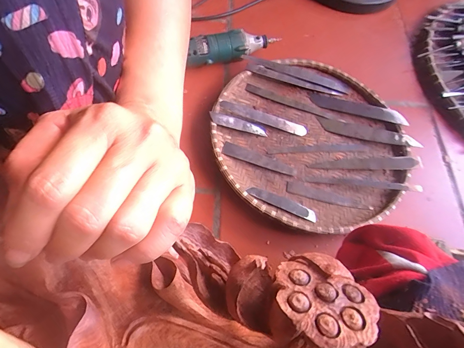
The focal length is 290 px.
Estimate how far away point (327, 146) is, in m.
0.478
